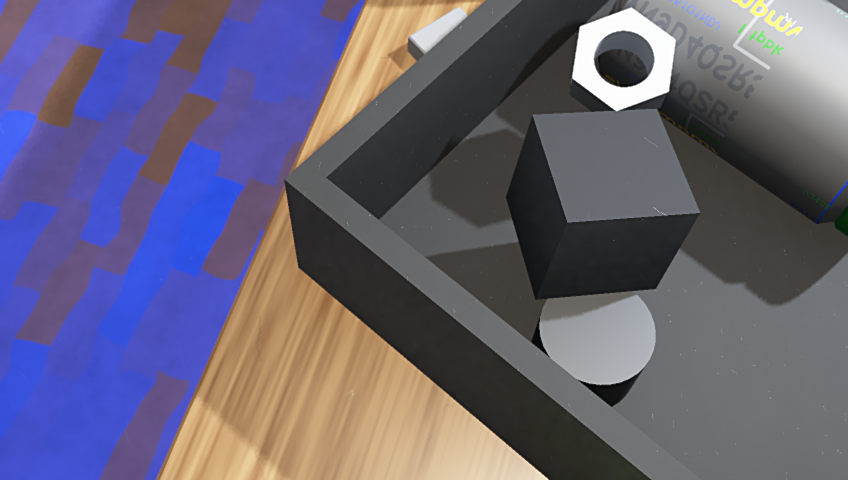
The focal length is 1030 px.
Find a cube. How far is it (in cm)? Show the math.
Position in the image: (598, 202)
Endpoints: (594, 112), (610, 292)
Span in pixels = sqrt((610 - 594)^2 + (292 - 112)^2) = 181 px
Real span ≈ 7.1 cm
Depth = focal length * real span / span in pixels = 1030 * 7.1 / 181 = 40.4 cm
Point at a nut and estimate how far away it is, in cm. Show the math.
Position in the image: (632, 40)
Endpoints: (616, 110), (630, 8)
Span in pixels = sqrt((630 - 616)^2 + (110 - 8)^2) = 103 px
Real span ≈ 4.4 cm
Depth = focal length * real span / span in pixels = 1030 * 4.4 / 103 = 44.0 cm
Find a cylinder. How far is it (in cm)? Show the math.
Position in the image: (598, 340)
Endpoints: (558, 298), (644, 367)
Span in pixels = sqrt((644 - 558)^2 + (367 - 298)^2) = 110 px
Real span ≈ 4.2 cm
Depth = focal length * real span / span in pixels = 1030 * 4.2 / 110 = 39.3 cm
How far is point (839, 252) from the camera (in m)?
0.46
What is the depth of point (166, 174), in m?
1.17
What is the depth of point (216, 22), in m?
1.28
